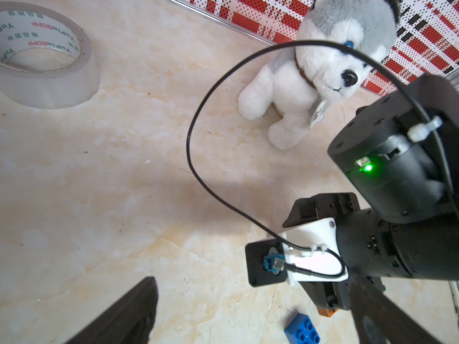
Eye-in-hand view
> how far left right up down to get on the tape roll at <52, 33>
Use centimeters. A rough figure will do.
left: 24 and up: 12
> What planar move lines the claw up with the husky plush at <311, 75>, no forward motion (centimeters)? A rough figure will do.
right: 8 and up: 8
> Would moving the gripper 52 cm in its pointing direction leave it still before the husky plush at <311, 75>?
no
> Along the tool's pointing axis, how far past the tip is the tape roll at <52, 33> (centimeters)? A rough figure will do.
22
